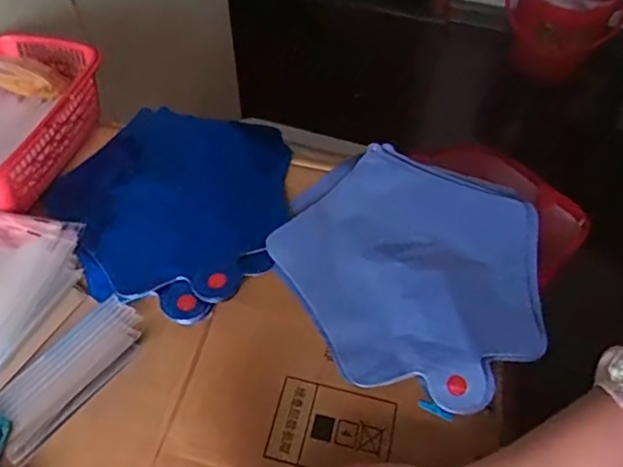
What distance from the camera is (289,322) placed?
1.628 feet

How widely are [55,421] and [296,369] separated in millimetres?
187

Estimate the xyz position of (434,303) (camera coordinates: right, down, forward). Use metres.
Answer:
(0.108, 0.062, 0.508)

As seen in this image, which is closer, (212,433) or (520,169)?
(212,433)

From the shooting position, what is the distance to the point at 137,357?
0.463 meters

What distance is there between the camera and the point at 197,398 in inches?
17.91

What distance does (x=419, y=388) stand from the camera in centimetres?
46.6

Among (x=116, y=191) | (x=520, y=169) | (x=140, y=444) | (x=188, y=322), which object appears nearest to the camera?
(x=140, y=444)

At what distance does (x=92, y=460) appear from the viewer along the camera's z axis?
42.2 cm

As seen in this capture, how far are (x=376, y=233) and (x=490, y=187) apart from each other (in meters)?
0.140

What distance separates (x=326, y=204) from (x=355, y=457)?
236 mm

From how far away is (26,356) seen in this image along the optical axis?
475 millimetres

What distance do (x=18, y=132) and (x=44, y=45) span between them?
3.91 inches

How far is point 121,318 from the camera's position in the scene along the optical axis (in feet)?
1.605

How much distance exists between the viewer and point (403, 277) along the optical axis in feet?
1.725

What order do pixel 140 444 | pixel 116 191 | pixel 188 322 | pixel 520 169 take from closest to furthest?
pixel 140 444
pixel 188 322
pixel 116 191
pixel 520 169

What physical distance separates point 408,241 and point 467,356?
129mm

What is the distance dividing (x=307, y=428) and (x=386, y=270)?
6.35 inches

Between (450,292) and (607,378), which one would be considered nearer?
(607,378)

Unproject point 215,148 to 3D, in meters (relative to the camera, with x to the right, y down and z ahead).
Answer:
(-0.102, -0.091, 0.614)

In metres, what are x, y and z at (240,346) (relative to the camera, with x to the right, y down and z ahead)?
(-0.059, 0.095, 0.481)

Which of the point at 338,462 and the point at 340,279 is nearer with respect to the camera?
the point at 338,462

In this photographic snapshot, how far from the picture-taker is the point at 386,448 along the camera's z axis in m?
0.443
